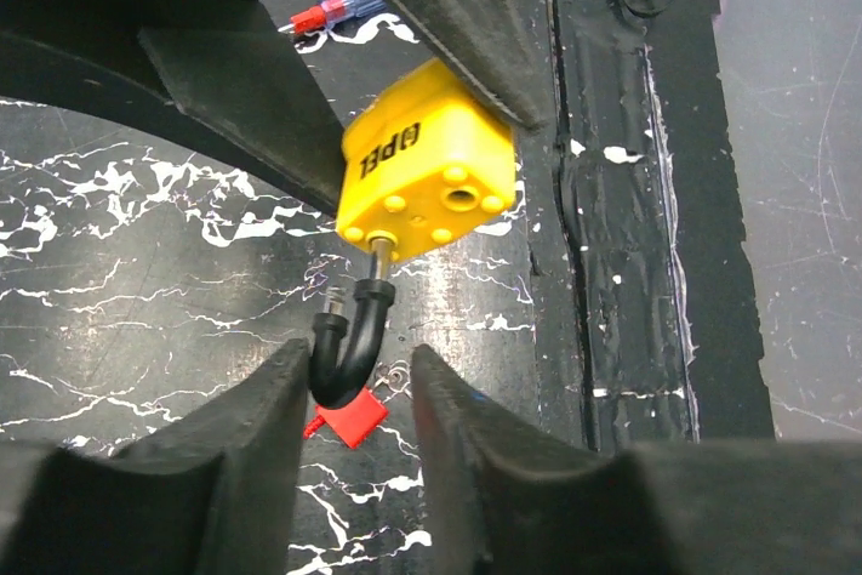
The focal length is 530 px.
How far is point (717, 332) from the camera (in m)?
0.347
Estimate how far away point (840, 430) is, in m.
0.341
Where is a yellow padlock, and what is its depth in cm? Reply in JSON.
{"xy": [427, 143], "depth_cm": 11.4}
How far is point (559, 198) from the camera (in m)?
0.362
